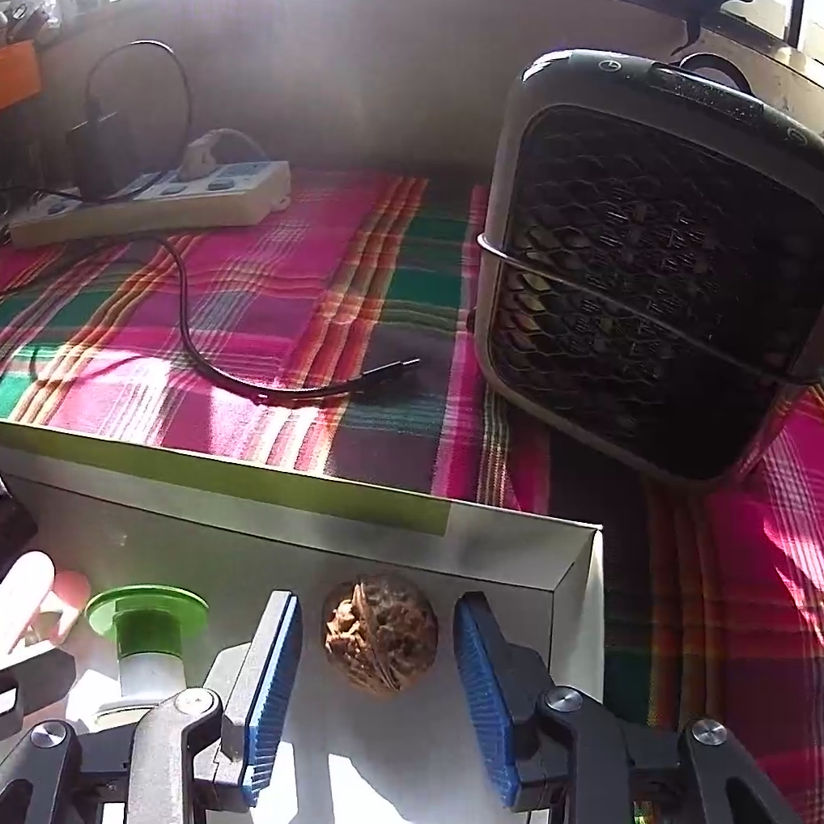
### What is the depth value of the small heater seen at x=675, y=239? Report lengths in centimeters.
around 10.2 centimeters

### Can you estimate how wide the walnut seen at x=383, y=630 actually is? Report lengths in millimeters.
around 27 millimeters

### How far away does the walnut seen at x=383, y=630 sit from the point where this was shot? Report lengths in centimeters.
around 11.0 centimeters

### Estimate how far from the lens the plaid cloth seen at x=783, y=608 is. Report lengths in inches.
around 5.1 inches

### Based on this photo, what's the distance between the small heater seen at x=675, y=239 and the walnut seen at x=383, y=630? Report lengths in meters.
around 0.124 meters

